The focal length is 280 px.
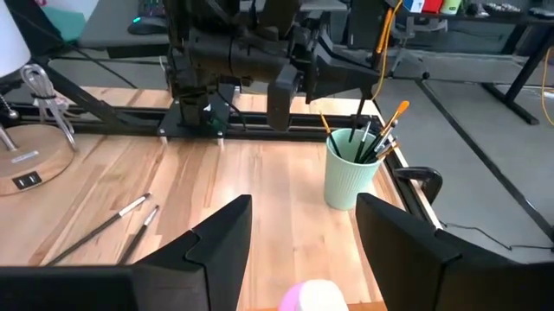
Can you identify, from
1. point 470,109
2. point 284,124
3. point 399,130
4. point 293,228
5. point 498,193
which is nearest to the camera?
point 284,124

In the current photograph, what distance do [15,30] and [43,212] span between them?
24.4cm

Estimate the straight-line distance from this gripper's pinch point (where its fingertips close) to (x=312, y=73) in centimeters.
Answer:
20.7

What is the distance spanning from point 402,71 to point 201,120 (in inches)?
120.08

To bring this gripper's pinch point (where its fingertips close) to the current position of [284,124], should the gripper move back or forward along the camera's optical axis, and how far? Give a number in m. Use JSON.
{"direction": "forward", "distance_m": 0.148}

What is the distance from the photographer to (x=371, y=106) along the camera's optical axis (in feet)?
2.251

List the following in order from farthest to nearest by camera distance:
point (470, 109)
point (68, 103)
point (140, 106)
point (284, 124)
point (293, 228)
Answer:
point (470, 109) > point (140, 106) > point (68, 103) > point (293, 228) > point (284, 124)

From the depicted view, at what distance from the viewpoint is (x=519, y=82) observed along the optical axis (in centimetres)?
253.3

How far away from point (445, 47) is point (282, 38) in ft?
12.538

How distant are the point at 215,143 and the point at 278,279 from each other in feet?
0.950

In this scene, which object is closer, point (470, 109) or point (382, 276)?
point (382, 276)

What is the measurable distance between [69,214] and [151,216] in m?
0.114

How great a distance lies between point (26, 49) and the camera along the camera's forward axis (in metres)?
0.375

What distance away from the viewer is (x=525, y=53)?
3.480 meters

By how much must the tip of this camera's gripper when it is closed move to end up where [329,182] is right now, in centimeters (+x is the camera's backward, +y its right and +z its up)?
(-29.7, 5.7, -2.0)

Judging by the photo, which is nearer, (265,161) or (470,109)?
(265,161)

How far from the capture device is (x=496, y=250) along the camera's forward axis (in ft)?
4.556

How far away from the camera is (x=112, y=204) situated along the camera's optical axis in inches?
16.14

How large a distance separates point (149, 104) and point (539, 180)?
233.8 cm

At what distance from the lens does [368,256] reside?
0.311 feet

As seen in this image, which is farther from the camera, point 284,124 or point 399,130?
point 399,130

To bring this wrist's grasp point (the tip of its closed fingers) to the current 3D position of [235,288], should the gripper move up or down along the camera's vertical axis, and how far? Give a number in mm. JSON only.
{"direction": "down", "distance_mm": 20}

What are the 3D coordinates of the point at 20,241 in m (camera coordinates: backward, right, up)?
(-0.355, -0.336, -0.110)

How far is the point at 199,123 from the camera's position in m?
0.525

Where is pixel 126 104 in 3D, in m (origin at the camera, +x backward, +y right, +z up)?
(-0.611, -0.342, 0.112)

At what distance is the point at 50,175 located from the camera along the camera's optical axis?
0.435 metres

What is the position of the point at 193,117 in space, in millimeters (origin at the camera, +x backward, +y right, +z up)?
(-515, -164, 72)
